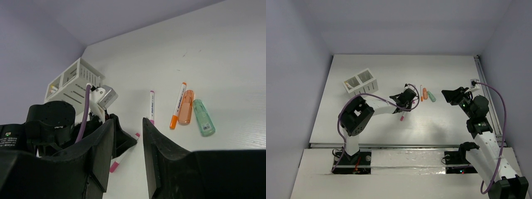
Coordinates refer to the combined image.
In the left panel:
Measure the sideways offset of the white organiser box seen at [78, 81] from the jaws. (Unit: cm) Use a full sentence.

The side-to-side move that centers the gripper on the white organiser box seen at [78, 81] is 17.0 cm left.

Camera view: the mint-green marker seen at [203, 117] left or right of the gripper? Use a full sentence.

In the photo, the mint-green marker seen at [203, 117] is found to the right of the gripper.

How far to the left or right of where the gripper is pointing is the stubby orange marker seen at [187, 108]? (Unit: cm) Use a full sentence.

I need to move sideways to line up with the stubby orange marker seen at [187, 108], and the move is 12.5 cm right.

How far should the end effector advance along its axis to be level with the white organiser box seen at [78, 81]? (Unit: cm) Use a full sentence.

In the pointing direction, the distance still to close between the jaws and the white organiser box seen at [78, 81] is 31.1 cm.

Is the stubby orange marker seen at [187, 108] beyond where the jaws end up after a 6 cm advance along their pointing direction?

yes

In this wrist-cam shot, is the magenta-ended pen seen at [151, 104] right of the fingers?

yes

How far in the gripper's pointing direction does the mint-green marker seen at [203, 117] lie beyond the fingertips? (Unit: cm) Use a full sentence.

The gripper's remaining advance to be level with the mint-green marker seen at [203, 117] is 10.4 cm.

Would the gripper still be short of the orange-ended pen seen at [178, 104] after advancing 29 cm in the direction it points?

no

